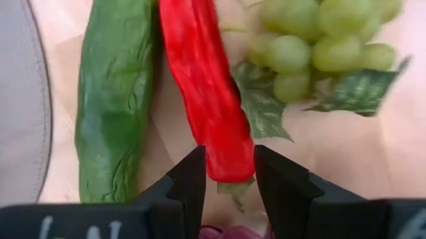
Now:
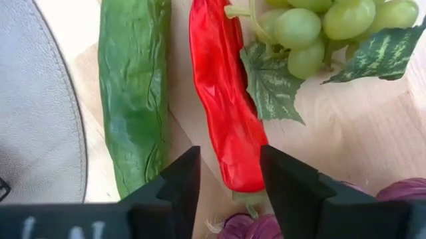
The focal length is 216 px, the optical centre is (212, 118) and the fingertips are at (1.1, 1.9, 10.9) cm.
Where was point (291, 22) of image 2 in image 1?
[283, 48]
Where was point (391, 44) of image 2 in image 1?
[368, 83]
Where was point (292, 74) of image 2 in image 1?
[277, 97]
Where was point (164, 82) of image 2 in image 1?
[149, 86]
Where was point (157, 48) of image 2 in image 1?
[147, 49]
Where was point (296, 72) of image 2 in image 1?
[282, 95]
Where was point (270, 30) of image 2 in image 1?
[263, 53]
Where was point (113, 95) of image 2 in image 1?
[92, 91]
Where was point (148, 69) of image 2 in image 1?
[134, 70]
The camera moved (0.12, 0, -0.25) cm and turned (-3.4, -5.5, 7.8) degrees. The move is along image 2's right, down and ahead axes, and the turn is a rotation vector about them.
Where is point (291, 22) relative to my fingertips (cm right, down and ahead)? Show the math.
Match in image 1: (283, 48)
Lens distortion: small
Corrected for the turn = (283, 48) rotated by (3.4, 5.5, -7.8) degrees = (297, 20)
Shift in x = 297 − 291 = 6 px, too small to triangulate
Depth by eye ≈ 9.3 cm
Right of the camera = (x − centre x) × depth ÷ focal length = (291 − 212) × 9.3 ÷ 216 = 3.4 cm
Down from the camera = (y − centre y) × depth ÷ focal length = (22 − 118) × 9.3 ÷ 216 = -4.1 cm
From the fingertips = (right, down, depth) − fingertips = (3.4, -4.1, 9.3) − (1.1, 1.9, 10.9) = (2.3, -6.0, -1.6) cm
Between the fingers? no
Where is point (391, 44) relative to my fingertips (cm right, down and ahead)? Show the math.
Match in image 1: (368, 83)
Lens distortion: small
Corrected for the turn = (368, 83) rotated by (3.4, 5.5, -7.8) degrees = (397, 42)
Shift in x = 397 − 391 = 6 px, too small to triangulate
Depth by eye ≈ 9.1 cm
Right of the camera = (x − centre x) × depth ÷ focal length = (391 − 212) × 9.1 ÷ 216 = 7.5 cm
Down from the camera = (y − centre y) × depth ÷ focal length = (44 − 118) × 9.1 ÷ 216 = -3.1 cm
From the fingertips = (right, down, depth) − fingertips = (7.5, -3.1, 9.1) − (1.1, 1.9, 10.9) = (6.4, -5.0, -1.8) cm
Between the fingers? no
